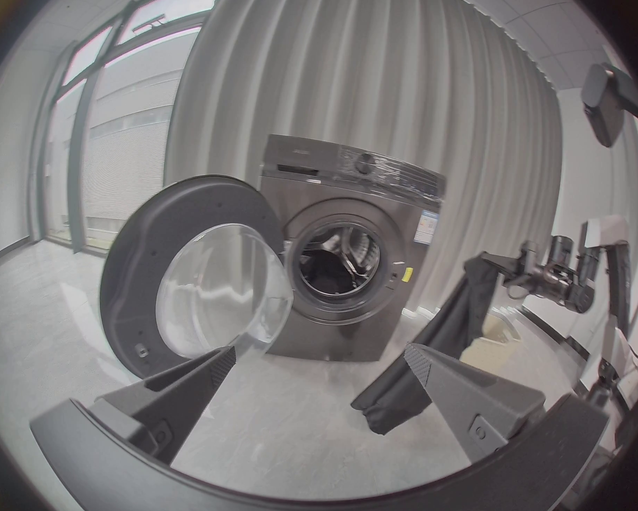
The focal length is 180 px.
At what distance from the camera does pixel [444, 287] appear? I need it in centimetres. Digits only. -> 114.8
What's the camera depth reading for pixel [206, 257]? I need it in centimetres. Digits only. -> 27.4
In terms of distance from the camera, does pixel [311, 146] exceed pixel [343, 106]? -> no
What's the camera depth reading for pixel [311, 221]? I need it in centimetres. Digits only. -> 54.0
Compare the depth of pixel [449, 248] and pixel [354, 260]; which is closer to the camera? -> pixel [354, 260]
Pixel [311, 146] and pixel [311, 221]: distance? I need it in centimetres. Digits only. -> 21.9
